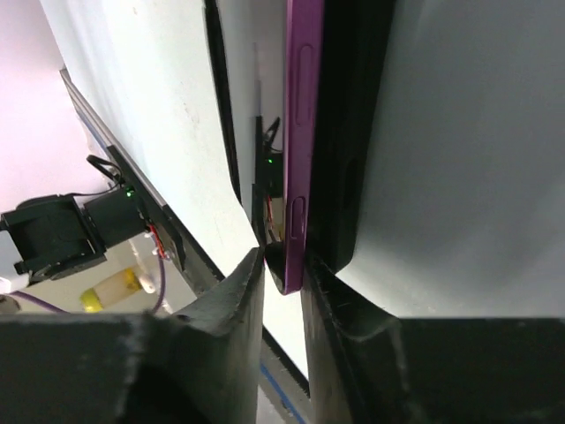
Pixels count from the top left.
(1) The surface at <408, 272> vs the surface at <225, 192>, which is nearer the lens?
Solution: surface at <408, 272>
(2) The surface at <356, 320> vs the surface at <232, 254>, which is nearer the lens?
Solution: surface at <356, 320>
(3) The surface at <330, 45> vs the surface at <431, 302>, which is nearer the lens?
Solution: surface at <330, 45>
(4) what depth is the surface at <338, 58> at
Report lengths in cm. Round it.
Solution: 9
